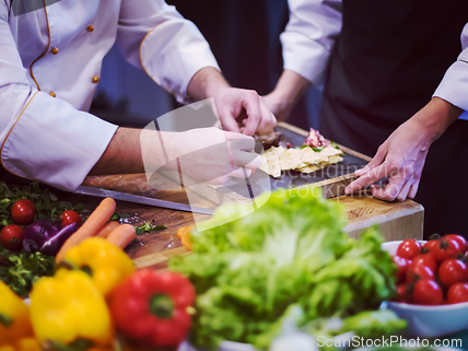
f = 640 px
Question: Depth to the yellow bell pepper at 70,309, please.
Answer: about 60.4 cm

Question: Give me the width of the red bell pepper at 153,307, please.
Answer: about 7.8 cm

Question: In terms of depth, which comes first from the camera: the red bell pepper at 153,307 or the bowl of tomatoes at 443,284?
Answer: the red bell pepper

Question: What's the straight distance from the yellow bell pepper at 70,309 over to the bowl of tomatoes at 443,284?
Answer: about 41.2 cm

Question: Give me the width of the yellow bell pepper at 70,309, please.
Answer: about 8.7 cm

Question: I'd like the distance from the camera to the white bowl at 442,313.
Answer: about 69.1 cm

